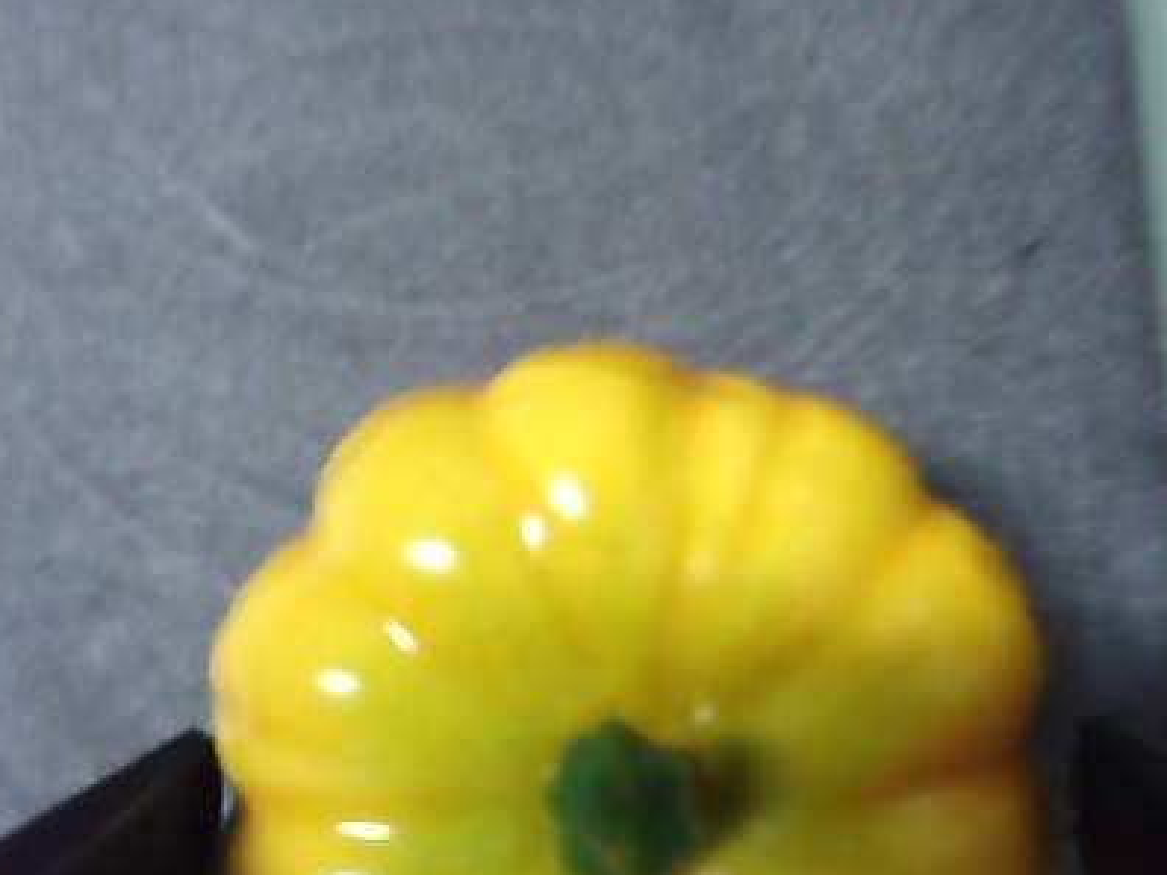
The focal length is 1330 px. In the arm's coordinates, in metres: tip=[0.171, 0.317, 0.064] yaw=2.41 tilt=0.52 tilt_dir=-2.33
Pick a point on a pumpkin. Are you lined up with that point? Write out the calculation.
Pumpkin: pixel (632, 767)
Spot straight below the gripper: (659, 771)
Error right in the picture ≈ -0.003 m
Error up in the picture ≈ 0.003 m
Picture right, in the arm's axes = (cos(yaw), sin(yaw)) = (cos(2.41), sin(2.41)) = (-0.744, 0.668)
Picture up, in the arm's axes = (-sin(yaw), cos(yaw)) = (-0.668, -0.744)
Move = error right × picture right + error up × picture up = -0.003 × (-0.744, 0.668) + 0.003 × (-0.668, -0.744) = (0.000, -0.004) m
Goal = tip + move = (0.171, 0.317) + (0.000, -0.004) = (0.171, 0.313) m
Distance to move = √(0.000² + (-0.004)²) = 0.004 m
Lined up (within 0.02 m)? 0.004 < 0.02, so yes
